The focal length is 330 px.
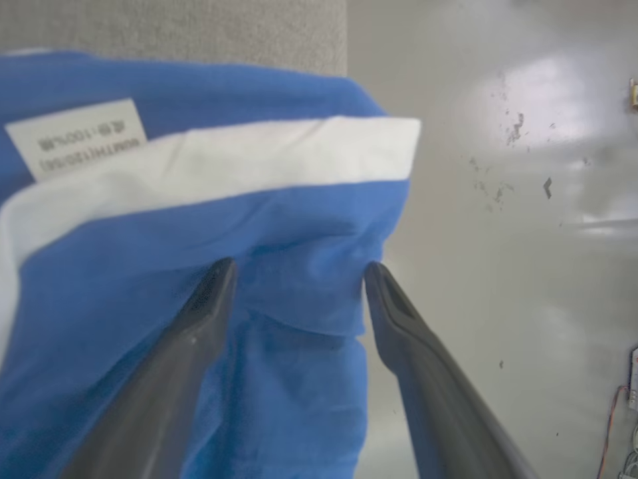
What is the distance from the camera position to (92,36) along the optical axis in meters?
0.105

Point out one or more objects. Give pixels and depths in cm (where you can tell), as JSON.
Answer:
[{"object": "garment", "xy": [126, 280]}, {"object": "grey cushion", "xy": [126, 26], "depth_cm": 11.3}, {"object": "small white label", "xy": [78, 136]}, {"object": "glossy pale floor", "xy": [526, 233]}]

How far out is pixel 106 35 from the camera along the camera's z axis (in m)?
0.108

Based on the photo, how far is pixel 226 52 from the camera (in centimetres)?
14.0

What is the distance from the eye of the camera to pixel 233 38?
0.143 m
